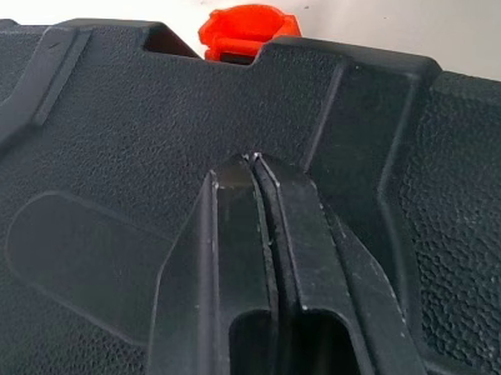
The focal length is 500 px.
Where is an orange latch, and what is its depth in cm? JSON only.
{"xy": [233, 33], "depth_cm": 15.0}
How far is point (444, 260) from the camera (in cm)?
9.3
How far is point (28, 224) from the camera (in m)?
0.13
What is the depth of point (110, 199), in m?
0.12
